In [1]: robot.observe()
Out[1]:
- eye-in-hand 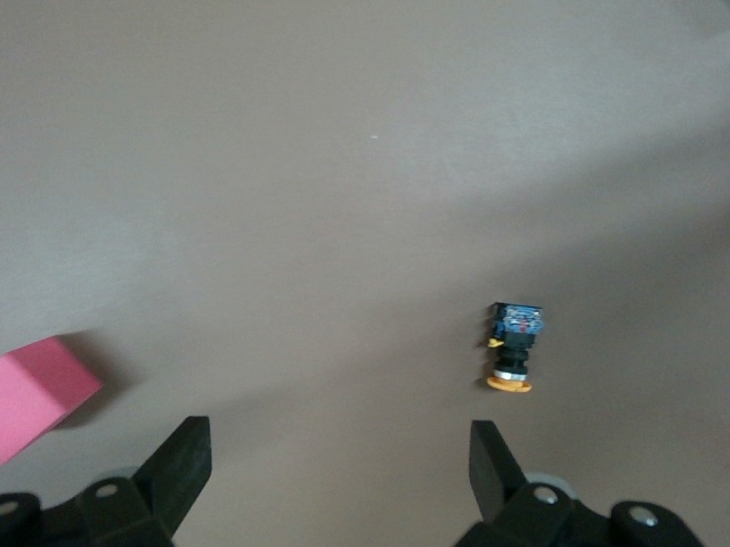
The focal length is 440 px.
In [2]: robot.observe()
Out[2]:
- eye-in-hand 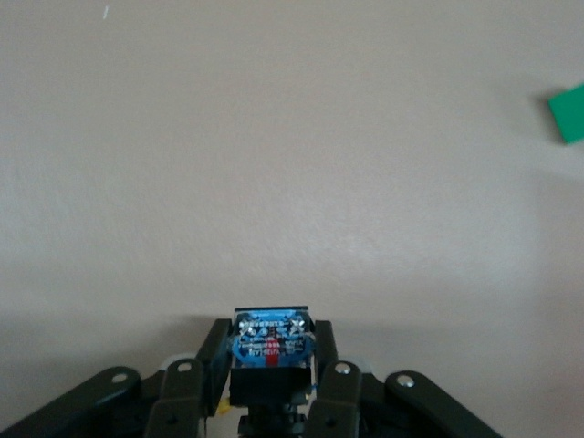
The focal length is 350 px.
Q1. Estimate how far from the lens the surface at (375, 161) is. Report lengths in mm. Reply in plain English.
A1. 261 mm, roughly.

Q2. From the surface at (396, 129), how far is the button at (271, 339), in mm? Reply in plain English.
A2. Around 197 mm.

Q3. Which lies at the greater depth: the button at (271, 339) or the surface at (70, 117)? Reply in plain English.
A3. The surface at (70, 117) lies farther out.

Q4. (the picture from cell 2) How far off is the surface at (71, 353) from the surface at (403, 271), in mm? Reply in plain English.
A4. Just about 209 mm.

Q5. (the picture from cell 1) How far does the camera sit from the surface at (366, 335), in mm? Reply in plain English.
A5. I'd say 404 mm.

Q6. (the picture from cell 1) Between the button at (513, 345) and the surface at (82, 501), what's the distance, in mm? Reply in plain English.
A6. Best guess: 349 mm.

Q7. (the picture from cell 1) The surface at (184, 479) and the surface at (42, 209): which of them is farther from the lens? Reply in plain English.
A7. The farther one is the surface at (42, 209).

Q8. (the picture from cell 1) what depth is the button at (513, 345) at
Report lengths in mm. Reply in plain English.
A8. 390 mm.

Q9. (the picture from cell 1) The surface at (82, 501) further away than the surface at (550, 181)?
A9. no

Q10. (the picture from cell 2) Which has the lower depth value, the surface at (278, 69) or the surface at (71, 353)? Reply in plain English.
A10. Pretty sure it's the surface at (71, 353).

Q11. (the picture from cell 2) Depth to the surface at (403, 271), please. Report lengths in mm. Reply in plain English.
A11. It's about 255 mm away.

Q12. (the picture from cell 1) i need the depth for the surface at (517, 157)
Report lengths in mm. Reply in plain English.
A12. Depth: 408 mm.

